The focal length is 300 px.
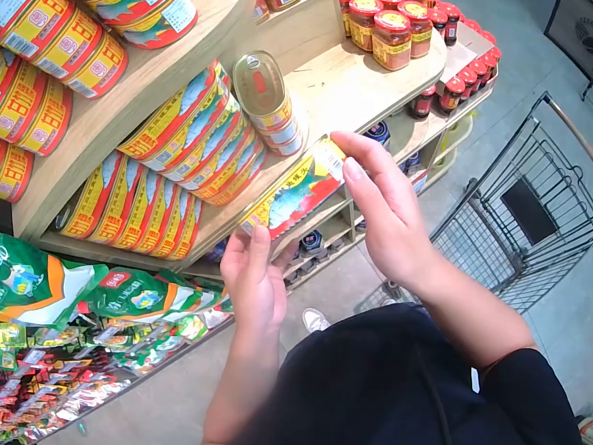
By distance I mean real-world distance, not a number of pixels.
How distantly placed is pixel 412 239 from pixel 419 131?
69.6cm

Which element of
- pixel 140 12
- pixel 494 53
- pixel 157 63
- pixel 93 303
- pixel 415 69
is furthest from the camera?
pixel 494 53

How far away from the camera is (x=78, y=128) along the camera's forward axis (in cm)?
21.8

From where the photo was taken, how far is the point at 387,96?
50.3 cm

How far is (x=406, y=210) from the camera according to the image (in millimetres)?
221

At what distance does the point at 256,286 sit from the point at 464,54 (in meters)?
0.912

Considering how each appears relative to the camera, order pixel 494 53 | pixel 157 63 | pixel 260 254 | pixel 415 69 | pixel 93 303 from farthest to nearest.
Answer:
pixel 494 53, pixel 415 69, pixel 93 303, pixel 260 254, pixel 157 63

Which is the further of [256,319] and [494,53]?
[494,53]

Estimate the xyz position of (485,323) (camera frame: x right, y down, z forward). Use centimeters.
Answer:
(19.4, 9.2, 23.9)

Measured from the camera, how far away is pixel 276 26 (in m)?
0.438

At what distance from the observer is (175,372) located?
159.4 centimetres

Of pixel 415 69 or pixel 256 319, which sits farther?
pixel 415 69

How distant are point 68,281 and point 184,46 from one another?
0.291 m

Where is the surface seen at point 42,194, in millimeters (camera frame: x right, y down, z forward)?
(-243, -37, 208)

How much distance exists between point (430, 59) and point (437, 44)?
0.194 ft

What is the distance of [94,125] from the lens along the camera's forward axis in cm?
21.0

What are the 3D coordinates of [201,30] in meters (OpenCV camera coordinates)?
(-0.075, -0.173, 0.211)

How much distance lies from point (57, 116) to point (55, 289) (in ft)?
0.664

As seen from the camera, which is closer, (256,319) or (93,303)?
(256,319)

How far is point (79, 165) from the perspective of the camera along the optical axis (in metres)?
0.215

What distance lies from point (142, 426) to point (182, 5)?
2.348 m

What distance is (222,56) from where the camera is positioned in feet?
1.383

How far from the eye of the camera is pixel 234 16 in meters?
0.220
